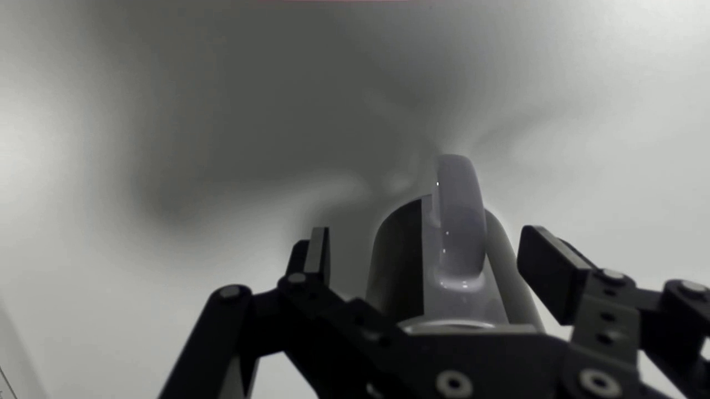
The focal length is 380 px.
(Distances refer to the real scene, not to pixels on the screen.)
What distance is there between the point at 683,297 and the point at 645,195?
0.452 feet

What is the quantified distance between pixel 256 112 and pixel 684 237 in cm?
26.3

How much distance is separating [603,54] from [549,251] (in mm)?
109

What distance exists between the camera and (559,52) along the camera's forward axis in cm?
18.6

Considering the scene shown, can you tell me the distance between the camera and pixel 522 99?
19.9 cm

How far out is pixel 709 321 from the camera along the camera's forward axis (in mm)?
100

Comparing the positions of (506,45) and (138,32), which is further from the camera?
(138,32)

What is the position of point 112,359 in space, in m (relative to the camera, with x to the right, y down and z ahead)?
(-0.235, 0.159, 0.376)

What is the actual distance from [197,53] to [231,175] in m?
0.08

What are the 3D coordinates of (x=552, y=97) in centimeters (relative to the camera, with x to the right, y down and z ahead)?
(10.5, -5.3, 19.7)

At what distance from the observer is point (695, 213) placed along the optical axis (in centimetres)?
21.6

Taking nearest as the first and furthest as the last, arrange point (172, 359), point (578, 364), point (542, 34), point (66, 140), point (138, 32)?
point (578, 364)
point (542, 34)
point (138, 32)
point (66, 140)
point (172, 359)

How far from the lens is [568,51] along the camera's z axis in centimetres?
18.5

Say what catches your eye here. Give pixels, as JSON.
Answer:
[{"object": "upright mug", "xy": [395, 266]}]

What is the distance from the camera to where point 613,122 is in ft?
0.65

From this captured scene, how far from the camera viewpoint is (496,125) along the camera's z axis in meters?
0.21

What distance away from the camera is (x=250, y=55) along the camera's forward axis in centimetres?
20.9

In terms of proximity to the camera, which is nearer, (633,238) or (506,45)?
(506,45)
